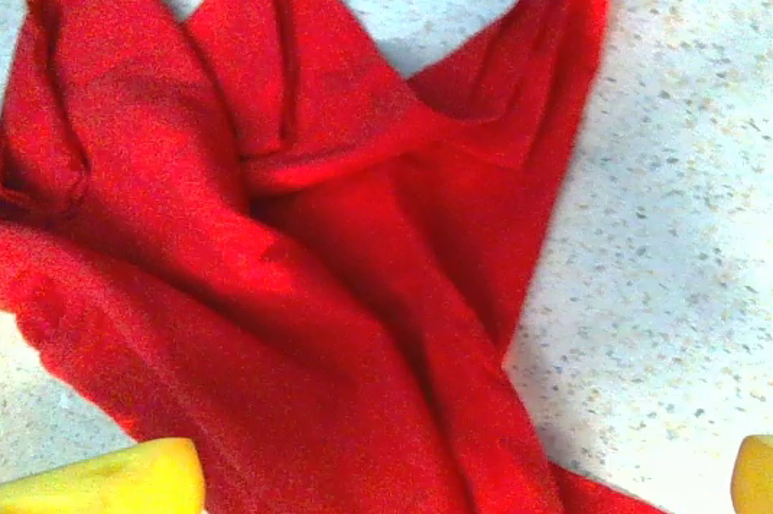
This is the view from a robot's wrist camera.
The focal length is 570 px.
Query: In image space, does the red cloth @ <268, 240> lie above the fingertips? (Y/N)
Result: Y
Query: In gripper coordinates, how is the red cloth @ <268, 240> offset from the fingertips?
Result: Left 8.3 cm; down 2.8 cm; forward 15.0 cm
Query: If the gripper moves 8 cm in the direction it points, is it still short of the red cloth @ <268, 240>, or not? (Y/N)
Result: Y
